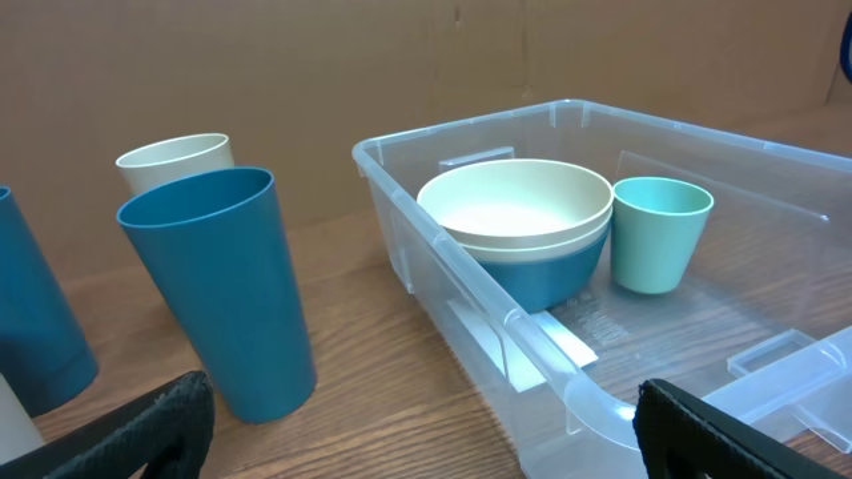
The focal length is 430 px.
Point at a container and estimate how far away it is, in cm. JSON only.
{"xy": [743, 337], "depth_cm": 33.1}
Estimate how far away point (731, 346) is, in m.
0.32
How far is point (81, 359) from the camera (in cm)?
36.3
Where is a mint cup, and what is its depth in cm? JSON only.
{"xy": [675, 217], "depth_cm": 32.5}
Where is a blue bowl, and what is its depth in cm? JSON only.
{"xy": [539, 284], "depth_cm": 34.0}
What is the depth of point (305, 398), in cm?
32.6
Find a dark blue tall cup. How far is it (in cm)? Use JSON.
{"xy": [203, 226], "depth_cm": 23.0}
